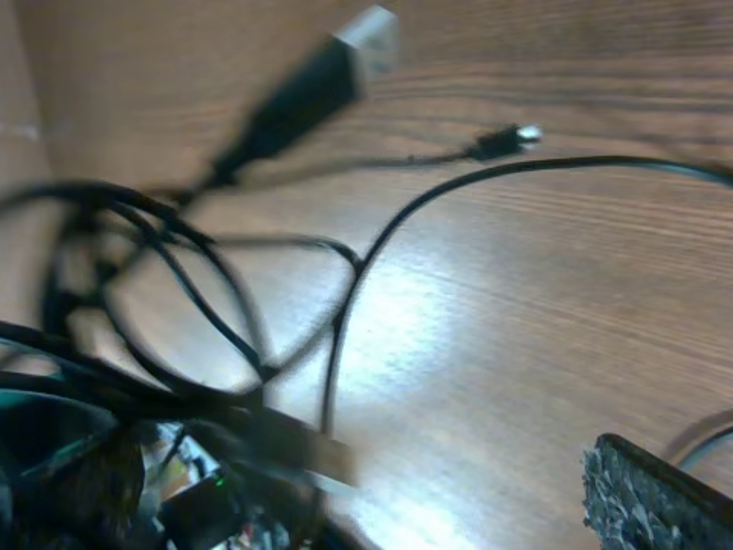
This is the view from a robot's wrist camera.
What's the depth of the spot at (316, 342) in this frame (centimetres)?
37.2 centimeters.

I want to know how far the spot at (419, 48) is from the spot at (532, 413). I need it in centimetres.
19.1 centimeters.

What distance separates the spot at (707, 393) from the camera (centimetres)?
18.8 centimeters.

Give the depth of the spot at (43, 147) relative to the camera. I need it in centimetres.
78.4 centimeters.

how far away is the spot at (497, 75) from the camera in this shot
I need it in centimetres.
21.7 centimeters.

